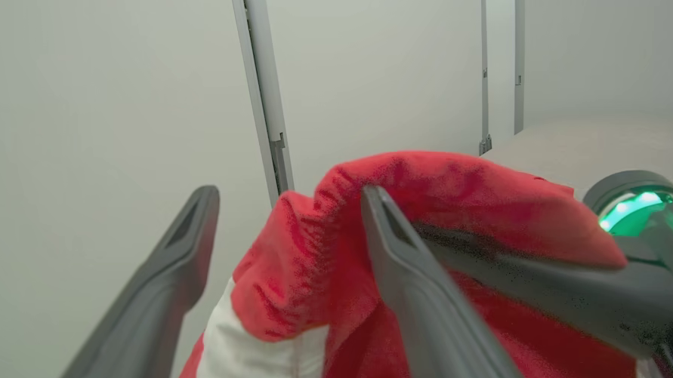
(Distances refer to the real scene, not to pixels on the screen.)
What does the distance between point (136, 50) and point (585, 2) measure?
130.5 centimetres

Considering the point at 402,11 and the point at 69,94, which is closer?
the point at 69,94

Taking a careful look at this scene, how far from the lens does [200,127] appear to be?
63.9cm

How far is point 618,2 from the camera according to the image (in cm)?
111.1

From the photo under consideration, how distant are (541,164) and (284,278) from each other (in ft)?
2.647

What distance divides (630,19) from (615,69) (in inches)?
5.87

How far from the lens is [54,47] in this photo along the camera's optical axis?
1.483 feet

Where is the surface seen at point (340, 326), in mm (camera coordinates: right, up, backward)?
(1, -45, -124)

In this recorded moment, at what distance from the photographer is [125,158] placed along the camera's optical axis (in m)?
0.550

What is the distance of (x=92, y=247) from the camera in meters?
0.533

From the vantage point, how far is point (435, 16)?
3.849 feet

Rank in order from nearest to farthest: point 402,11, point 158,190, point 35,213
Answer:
point 35,213, point 158,190, point 402,11

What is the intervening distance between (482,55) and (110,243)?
1443 mm

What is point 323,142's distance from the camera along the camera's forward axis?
889mm

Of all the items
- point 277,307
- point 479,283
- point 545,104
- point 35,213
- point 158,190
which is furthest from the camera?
point 545,104

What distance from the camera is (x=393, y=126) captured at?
1.099m

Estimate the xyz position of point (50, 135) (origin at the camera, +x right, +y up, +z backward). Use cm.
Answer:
(-39.3, 7.3, -46.8)

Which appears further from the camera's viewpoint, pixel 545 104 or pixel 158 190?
pixel 545 104

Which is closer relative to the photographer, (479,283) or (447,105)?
(479,283)

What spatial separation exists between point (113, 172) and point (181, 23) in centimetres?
27.0

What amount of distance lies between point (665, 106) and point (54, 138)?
1.518 meters

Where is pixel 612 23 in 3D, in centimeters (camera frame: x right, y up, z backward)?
(82.9, 50.1, -114.2)

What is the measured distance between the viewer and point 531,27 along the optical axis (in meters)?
1.307
